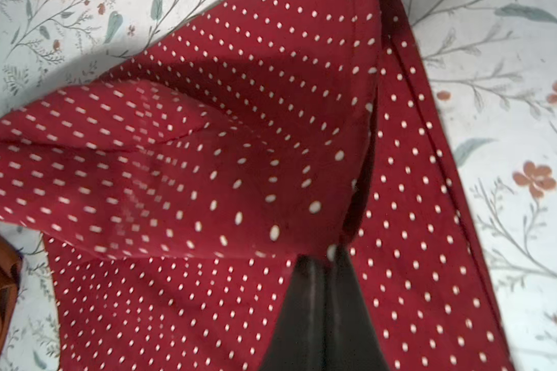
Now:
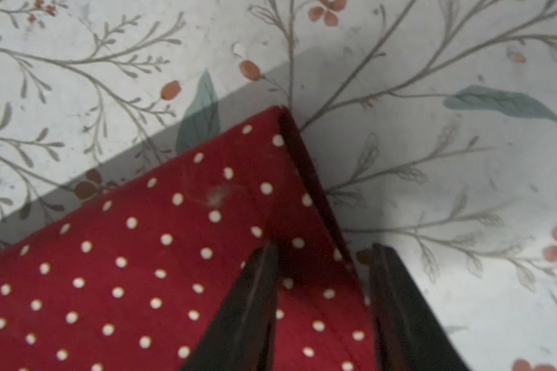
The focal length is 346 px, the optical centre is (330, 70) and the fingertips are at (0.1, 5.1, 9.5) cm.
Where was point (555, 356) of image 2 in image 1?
[550, 160]
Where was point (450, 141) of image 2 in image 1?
[496, 33]
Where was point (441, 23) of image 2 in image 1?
out of view
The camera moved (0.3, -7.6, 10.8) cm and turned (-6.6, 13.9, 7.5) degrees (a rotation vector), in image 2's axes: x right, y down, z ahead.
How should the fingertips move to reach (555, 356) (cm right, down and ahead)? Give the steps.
Same point in image 1: (550, 160)
Lens distortion: small
With the camera's turn undone = (550, 160) rotated by (6.6, -13.9, -7.5) degrees = (449, 90)
Shift in y = 90 − 356 = -266 px
Pixels from centre = 90 − 70 = 20 px
Depth = (focal length × move down − pixels from centre × move ahead) / shift = (346 × (-7.6) − 20 × 10.8) / (-266) = (-2629.6 − 216) / (-266) = -2845.6 / (-266) = 10.7 cm
Right of the camera ≈ 7.0 cm
Down from the camera ≈ 8.3 cm
From the fingertips = (right, down, depth) − fingertips = (7.0, 8.3, 10.7) − (0.1, 5.1, 9.5) = (6.9, 3.2, 1.2) cm
If I closed now, would that point be between the fingertips? no
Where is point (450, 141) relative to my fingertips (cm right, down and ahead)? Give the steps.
Same point in image 1: (496, 33)
Lens distortion: small
With the camera's turn undone = (496, 33) rotated by (6.6, -13.9, -7.5) degrees = (396, -19)
Shift in y = -19 − 141 = -160 px
Pixels from centre = -19 − 70 = -89 px
Depth = (focal length × move down − pixels from centre × move ahead) / shift = (346 × (-7.6) − (-89) × 10.8) / (-160) = (-2629.6 − (-961.2)) / (-160) = -1668.4 / (-160) = 10.4 cm
Right of the camera = (x − centre x) × depth / focal length = (450 − 330) × 10.4 / 346 = 3.6 cm
Down from the camera = (y − centre y) × depth / focal length = (141 − 70) × 10.4 / 346 = 2.1 cm
From the fingertips = (right, down, depth) − fingertips = (3.6, 2.1, 10.4) − (0.1, 5.1, 9.5) = (3.5, -3.0, 0.9) cm
If I closed now, would that point be between the fingertips? no
